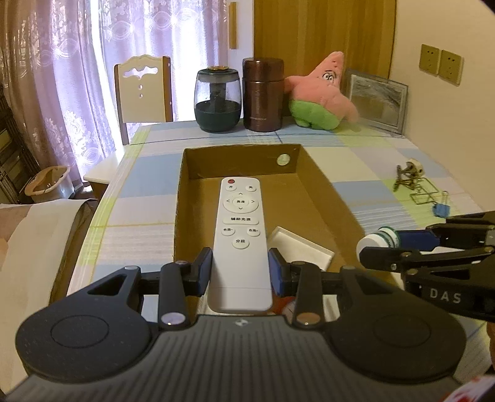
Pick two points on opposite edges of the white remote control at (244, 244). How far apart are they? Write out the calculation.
Real size ≈ 3.6 cm
Edge pixels: (213, 244), (266, 245)
Apparent size = √((266 − 213)² + (245 − 244)²) = 53 px
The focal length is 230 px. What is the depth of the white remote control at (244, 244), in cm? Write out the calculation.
Depth = focal length × real size ÷ apparent size = 230 × 3.6 ÷ 53 = 15.6 cm
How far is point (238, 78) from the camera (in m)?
0.53
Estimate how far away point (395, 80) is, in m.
0.60
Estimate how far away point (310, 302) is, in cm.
6.8
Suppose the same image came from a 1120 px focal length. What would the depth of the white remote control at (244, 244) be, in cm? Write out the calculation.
Depth = focal length × real size ÷ apparent size = 1120 × 3.6 ÷ 53 = 76.1 cm
